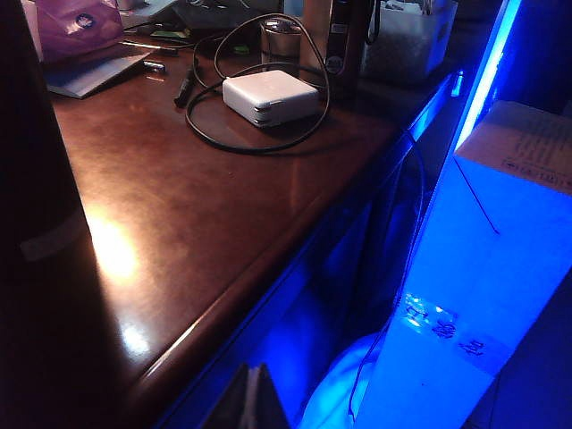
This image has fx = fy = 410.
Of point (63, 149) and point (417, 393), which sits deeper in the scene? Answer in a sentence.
My answer is point (417, 393).

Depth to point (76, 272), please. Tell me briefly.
Roughly 9.6 inches.

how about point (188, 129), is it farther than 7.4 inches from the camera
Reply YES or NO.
YES

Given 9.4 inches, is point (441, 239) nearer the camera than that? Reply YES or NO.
NO

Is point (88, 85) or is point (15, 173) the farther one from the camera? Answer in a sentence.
The more distant is point (88, 85).

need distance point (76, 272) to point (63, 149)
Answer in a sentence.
The distance is about 2.9 inches.

